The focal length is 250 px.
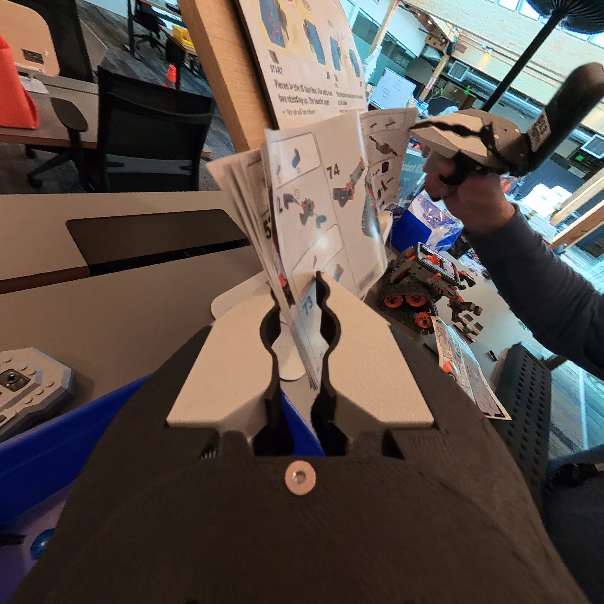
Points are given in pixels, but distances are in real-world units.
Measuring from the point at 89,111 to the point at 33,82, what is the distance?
9.88 inches

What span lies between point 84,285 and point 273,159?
329 millimetres

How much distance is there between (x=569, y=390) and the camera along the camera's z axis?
2750mm

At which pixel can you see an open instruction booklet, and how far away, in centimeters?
(327,202), 15.7 centimeters

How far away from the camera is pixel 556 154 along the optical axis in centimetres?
489.1

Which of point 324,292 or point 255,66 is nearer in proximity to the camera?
point 324,292

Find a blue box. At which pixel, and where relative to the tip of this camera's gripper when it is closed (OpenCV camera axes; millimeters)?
(418, 225), offset (305, -185, 512)

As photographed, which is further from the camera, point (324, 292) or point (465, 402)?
point (324, 292)

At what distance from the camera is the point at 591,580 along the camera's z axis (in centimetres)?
27.0

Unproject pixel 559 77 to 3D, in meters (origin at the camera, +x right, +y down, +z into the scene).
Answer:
(4.401, -3.847, 4.337)

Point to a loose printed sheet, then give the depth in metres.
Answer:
(464, 366), 0.447 metres

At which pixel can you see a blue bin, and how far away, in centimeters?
[58,434], 15.5 centimeters

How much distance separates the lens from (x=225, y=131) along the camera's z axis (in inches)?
146.78

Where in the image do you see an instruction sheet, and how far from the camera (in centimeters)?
(314, 55), 19.9 centimeters

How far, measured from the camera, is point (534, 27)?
4.394 metres

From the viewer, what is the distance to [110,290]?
321 mm

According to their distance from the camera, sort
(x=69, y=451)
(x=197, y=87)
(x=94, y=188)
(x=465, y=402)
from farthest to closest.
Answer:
(x=197, y=87) > (x=94, y=188) > (x=69, y=451) > (x=465, y=402)

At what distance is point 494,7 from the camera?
4.538 meters

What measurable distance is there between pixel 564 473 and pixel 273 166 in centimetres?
55.4

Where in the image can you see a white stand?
[235, 300]

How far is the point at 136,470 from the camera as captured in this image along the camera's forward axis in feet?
0.177

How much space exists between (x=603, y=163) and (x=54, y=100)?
7.919 metres

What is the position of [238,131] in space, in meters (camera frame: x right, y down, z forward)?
(-0.032, -0.087, 0.129)
